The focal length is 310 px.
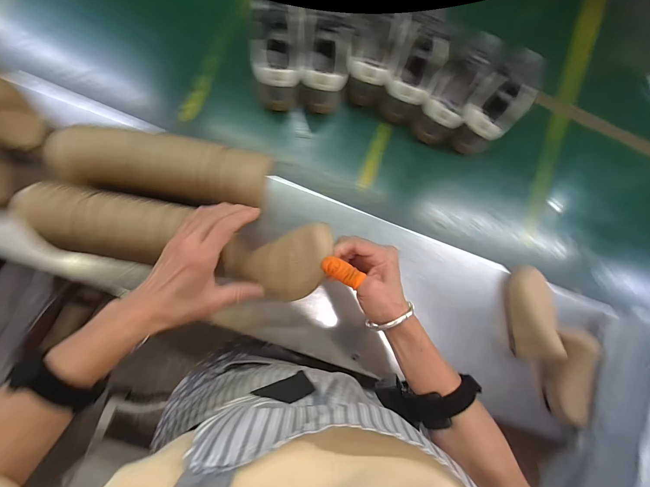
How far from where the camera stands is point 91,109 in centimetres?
50.9

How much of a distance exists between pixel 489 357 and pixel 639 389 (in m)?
0.215

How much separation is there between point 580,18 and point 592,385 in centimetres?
79.9

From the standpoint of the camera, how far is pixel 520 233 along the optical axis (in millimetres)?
629

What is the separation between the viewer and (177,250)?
30.8cm

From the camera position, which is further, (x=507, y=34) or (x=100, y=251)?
(x=507, y=34)

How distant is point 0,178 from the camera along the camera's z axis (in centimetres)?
47.5

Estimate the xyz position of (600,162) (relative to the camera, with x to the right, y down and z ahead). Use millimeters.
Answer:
(648, -190, 736)

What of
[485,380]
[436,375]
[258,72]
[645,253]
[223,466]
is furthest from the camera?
[645,253]

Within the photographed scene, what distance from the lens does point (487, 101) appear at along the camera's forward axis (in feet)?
1.928

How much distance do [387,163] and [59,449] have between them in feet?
4.285

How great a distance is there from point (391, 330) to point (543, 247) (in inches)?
18.35

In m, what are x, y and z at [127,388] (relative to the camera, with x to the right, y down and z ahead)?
(-0.701, 0.517, 1.110)

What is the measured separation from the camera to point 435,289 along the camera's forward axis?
0.593 metres

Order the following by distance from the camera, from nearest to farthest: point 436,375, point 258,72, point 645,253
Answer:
point 436,375 → point 258,72 → point 645,253

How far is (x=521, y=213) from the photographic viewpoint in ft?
2.068

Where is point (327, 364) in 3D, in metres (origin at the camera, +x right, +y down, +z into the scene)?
(0.005, 0.217, 0.559)

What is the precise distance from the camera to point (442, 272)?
58.5 centimetres

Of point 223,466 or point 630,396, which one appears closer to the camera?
point 223,466

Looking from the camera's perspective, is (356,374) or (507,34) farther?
(507,34)

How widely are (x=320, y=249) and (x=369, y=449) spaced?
0.610 feet

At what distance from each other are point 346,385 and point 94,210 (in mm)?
361

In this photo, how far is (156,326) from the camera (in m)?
0.300
